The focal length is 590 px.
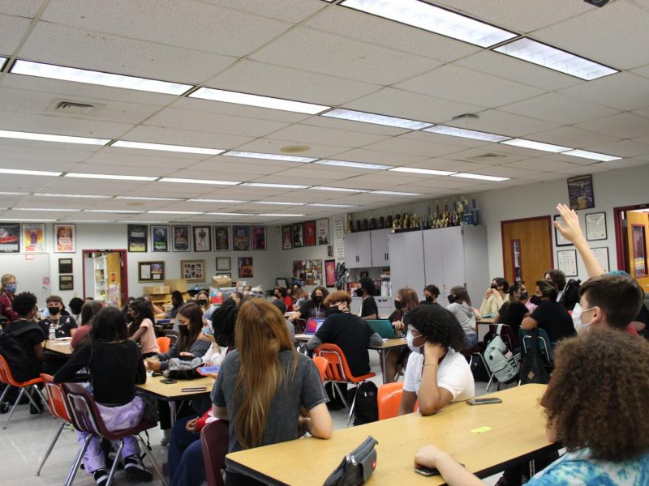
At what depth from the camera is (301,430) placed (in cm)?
264

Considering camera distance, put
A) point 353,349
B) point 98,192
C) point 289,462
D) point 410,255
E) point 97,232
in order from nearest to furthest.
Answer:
point 289,462 → point 353,349 → point 98,192 → point 410,255 → point 97,232

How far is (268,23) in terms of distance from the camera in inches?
133

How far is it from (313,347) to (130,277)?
9.74m

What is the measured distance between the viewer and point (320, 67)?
4114 millimetres

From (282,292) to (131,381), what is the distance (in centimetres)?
771

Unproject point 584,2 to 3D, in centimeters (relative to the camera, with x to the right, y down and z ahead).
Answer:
(143, -133, 321)

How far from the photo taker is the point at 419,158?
24.7 ft

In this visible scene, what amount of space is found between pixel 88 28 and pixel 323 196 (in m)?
7.58

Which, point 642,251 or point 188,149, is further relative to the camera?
point 642,251

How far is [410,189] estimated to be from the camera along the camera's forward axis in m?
10.4

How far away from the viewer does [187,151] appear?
6.60 m

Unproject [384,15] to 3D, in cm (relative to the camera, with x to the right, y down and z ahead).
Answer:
(34, -130, 335)

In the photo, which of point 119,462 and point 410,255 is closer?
point 119,462

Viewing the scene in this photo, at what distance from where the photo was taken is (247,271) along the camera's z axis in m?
16.1

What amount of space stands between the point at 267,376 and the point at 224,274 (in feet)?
44.1

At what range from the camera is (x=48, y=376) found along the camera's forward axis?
459cm

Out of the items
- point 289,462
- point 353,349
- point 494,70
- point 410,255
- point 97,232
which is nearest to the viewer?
point 289,462

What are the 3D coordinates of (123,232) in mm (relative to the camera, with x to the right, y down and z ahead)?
(-4911, -248, 14474)

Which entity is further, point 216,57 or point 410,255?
point 410,255

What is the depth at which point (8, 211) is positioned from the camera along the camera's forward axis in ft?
36.9

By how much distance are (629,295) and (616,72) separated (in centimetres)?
293

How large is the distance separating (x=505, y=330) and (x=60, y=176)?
19.5 ft
